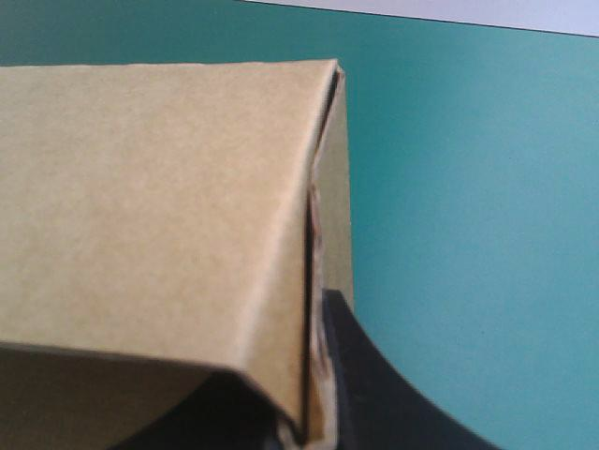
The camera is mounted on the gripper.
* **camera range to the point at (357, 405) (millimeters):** 71
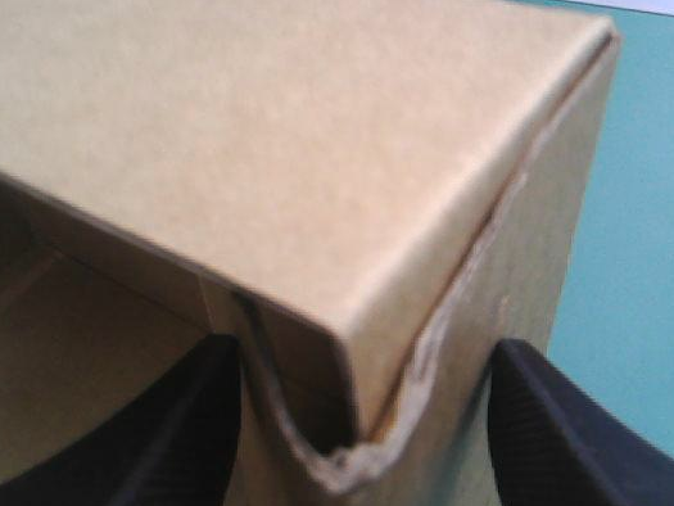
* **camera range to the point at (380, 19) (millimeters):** 114
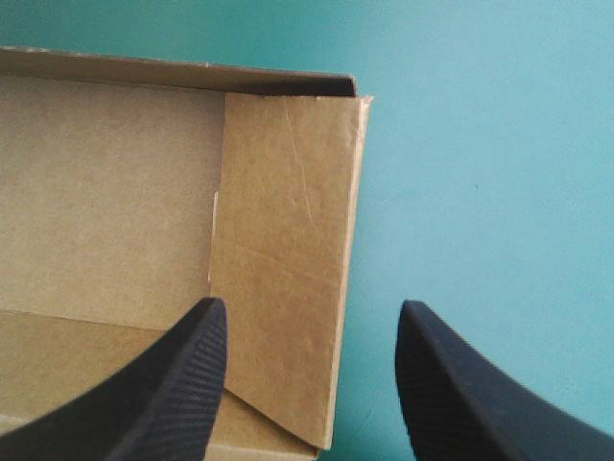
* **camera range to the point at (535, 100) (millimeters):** 377
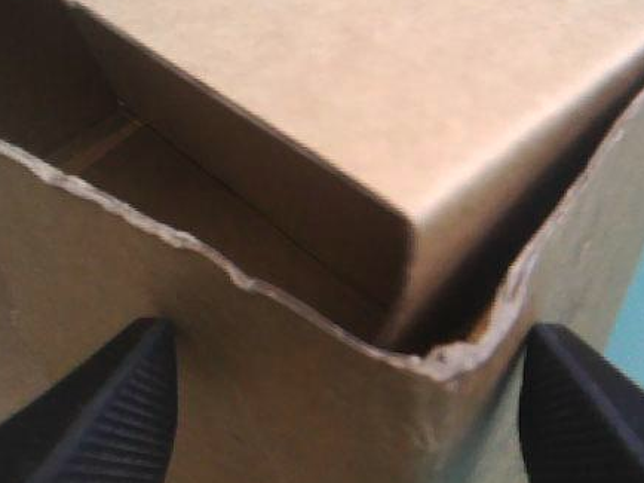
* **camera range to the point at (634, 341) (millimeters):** 283
